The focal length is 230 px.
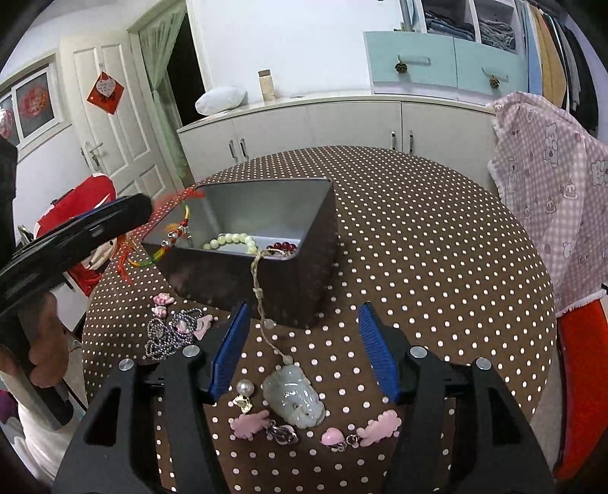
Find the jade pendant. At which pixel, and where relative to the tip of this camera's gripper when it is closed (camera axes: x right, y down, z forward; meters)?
(294, 398), offset (-0.006, 0.049, -0.015)

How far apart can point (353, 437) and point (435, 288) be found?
12.3cm

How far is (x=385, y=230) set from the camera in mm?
221

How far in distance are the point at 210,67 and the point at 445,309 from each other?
179.8cm

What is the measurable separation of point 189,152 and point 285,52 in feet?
2.658

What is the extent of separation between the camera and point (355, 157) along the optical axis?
1.234 ft

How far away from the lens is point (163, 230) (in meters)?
0.182

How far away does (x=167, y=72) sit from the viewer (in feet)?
5.189

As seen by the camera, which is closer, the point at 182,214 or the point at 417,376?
the point at 417,376

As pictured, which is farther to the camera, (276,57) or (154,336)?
(276,57)

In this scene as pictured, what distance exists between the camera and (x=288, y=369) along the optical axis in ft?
0.428

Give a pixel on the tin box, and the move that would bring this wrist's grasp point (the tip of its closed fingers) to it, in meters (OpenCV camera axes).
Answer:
(265, 281), offset (-0.022, -0.018, 0.000)

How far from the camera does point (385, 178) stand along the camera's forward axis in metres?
0.306

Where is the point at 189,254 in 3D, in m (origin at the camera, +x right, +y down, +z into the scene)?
(-0.073, 0.004, 0.139)

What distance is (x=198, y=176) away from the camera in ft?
4.026

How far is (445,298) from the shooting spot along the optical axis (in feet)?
0.494

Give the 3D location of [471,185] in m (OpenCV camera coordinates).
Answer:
(0.237, -0.089, 0.263)

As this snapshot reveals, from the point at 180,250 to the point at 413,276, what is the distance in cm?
17.4
